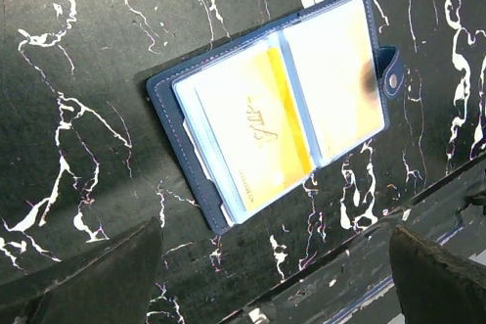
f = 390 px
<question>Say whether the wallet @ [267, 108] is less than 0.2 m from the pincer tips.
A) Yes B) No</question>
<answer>A</answer>
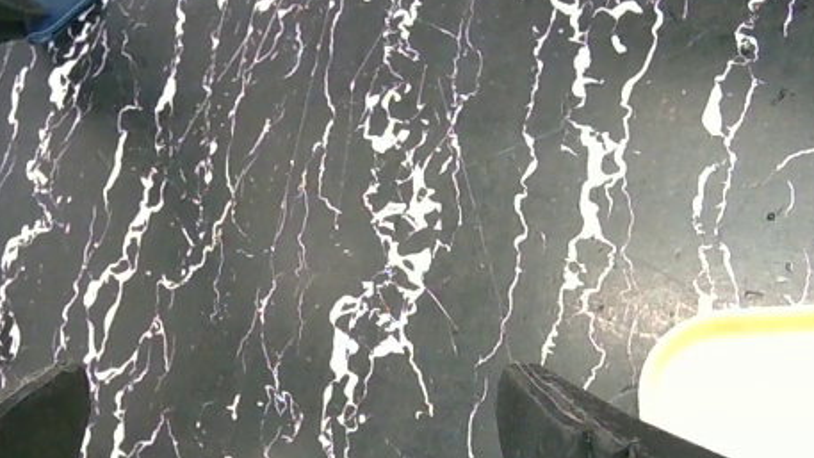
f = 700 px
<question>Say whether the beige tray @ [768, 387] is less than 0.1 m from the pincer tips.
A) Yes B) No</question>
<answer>B</answer>
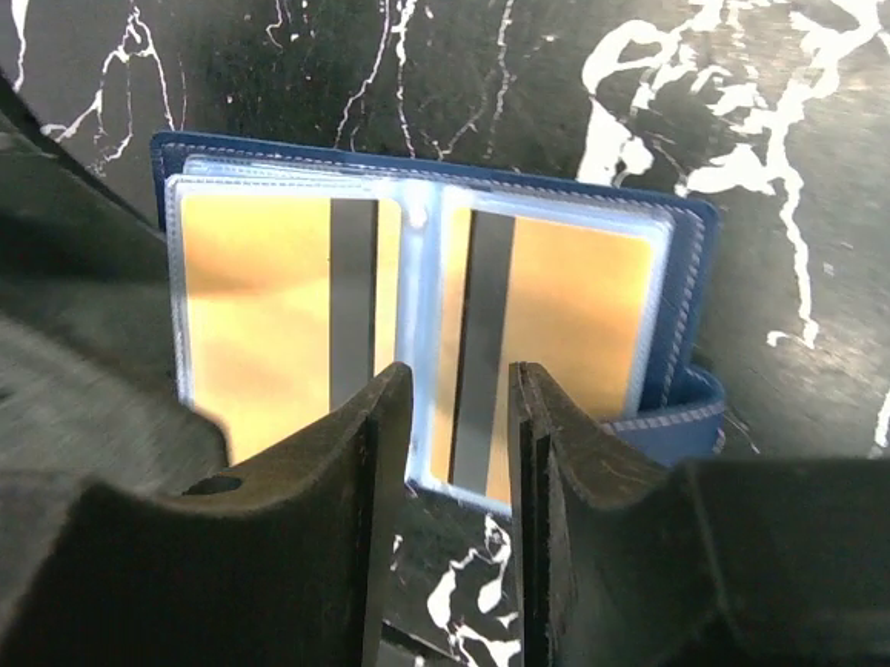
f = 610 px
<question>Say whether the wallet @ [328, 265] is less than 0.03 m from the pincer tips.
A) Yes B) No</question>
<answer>B</answer>
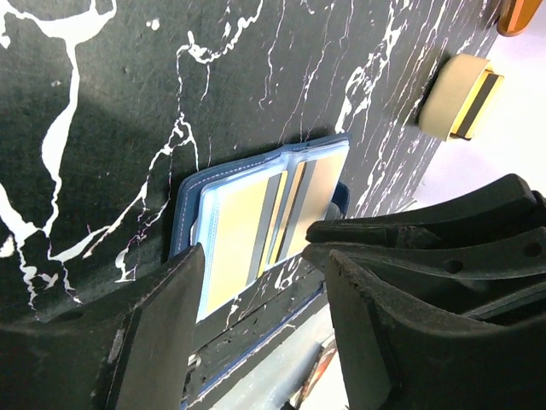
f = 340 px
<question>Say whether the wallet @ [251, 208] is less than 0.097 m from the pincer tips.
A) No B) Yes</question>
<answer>B</answer>
